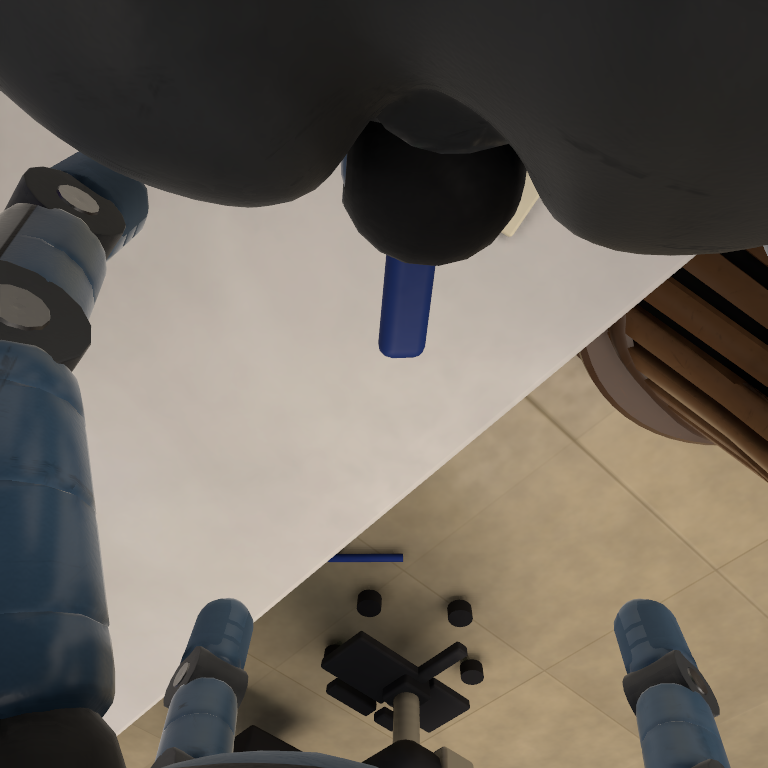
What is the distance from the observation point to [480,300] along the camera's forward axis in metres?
0.40

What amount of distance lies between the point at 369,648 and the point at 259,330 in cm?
126.8

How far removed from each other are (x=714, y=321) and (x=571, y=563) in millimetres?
954

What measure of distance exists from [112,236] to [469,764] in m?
1.30

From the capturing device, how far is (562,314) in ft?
1.32

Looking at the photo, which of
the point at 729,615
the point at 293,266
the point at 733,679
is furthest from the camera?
the point at 733,679

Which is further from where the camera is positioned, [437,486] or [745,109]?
[437,486]

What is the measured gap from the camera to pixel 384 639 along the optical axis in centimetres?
166.2

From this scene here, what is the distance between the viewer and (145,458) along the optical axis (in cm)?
47.5

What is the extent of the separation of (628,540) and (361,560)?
0.71 metres

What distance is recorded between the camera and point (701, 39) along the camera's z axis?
0.02 m

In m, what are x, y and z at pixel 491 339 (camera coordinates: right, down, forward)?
(0.081, -0.034, 0.412)

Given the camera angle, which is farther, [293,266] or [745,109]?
[293,266]

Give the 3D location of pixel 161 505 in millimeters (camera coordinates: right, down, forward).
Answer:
(-203, 111, 498)

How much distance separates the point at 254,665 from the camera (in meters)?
1.74

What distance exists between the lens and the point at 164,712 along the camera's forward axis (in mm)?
1873

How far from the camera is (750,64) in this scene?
2.3cm

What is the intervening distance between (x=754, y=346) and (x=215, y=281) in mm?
672

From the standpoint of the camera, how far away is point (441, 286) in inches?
15.56

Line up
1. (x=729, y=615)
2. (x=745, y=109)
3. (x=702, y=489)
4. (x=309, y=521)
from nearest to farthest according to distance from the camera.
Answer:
(x=745, y=109) < (x=309, y=521) < (x=702, y=489) < (x=729, y=615)

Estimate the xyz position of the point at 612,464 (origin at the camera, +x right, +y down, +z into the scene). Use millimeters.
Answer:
(562, 198, 1342)

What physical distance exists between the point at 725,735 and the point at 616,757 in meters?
0.36

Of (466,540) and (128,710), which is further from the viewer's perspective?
(466,540)
